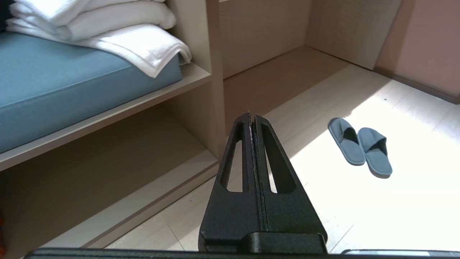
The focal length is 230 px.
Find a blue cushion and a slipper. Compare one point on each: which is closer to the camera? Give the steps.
Blue cushion: at (66, 82), depth ≈ 45.2 cm
Slipper: at (342, 131), depth ≈ 102.5 cm
Compare the depths: 45.2 < 102.5
Closer: blue cushion
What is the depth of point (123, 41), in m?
0.522
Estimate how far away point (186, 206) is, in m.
0.818
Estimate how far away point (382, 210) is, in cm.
79.3
